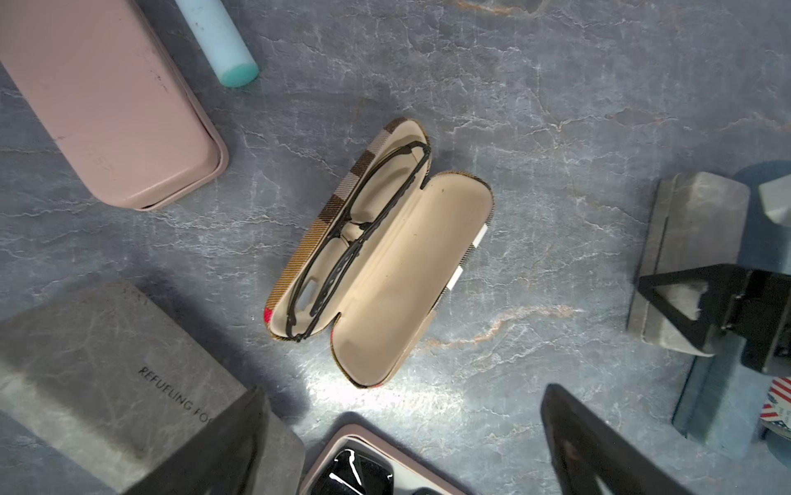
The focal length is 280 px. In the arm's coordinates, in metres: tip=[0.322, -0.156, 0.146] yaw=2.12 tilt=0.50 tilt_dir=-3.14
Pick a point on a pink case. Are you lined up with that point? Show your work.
Pink case: pixel (92, 69)
Spot straight below the gripper: (355, 307)
Gap right in the picture ≈ -0.144 m
Gap up in the picture ≈ 0.137 m
Picture right, in the arm's axes = (cos(yaw), sin(yaw)) = (cos(2.12), sin(2.12)) = (-0.522, 0.853)
Picture up, in the arm's axes = (-sin(yaw), cos(yaw)) = (-0.853, -0.522)
Move = gap right × picture right + gap up × picture up = -0.144 × (-0.522, 0.853) + 0.137 × (-0.853, -0.522) = (-0.042, -0.194) m
Goal = tip + move = (0.322, -0.156) + (-0.042, -0.194) = (0.280, -0.350) m
Distance to move = √((-0.042)² + (-0.194)²) = 0.198 m
Lined up (within 0.02 m)? 0.198 ≥ 0.02, so no
